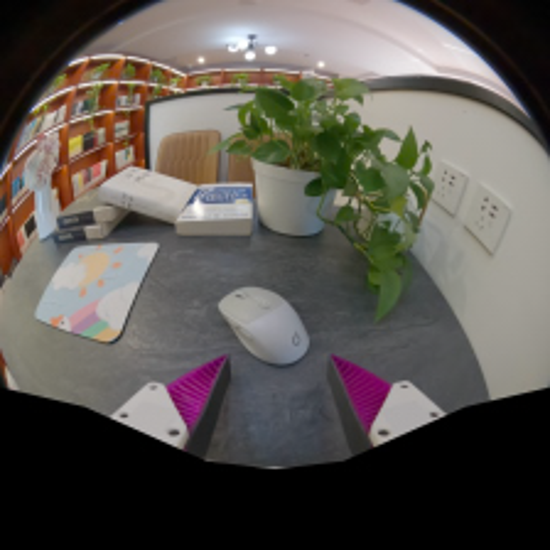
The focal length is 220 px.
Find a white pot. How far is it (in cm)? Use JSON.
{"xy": [283, 205], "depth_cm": 34.2}
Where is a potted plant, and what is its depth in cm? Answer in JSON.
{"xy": [305, 141], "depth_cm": 24.1}
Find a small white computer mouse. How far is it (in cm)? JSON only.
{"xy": [263, 322], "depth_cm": 19.7}
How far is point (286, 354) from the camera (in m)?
0.194
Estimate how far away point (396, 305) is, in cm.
28.0
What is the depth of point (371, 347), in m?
0.225
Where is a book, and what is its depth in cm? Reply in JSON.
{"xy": [217, 209], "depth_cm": 38.0}
